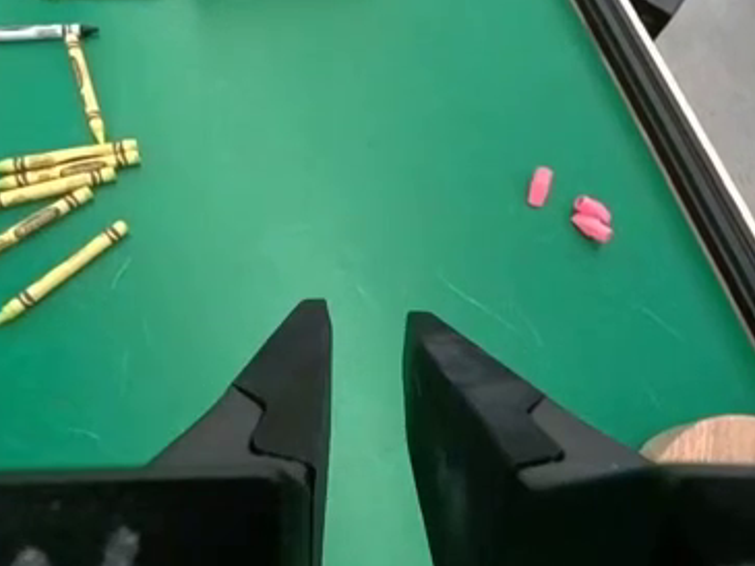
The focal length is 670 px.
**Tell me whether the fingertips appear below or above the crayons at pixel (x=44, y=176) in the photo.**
below

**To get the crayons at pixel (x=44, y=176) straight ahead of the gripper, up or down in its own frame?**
down

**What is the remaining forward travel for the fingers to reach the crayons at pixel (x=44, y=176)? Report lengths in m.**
0.297

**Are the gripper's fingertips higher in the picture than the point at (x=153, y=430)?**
yes

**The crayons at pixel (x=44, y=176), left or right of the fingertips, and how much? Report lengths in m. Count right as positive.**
-0.176

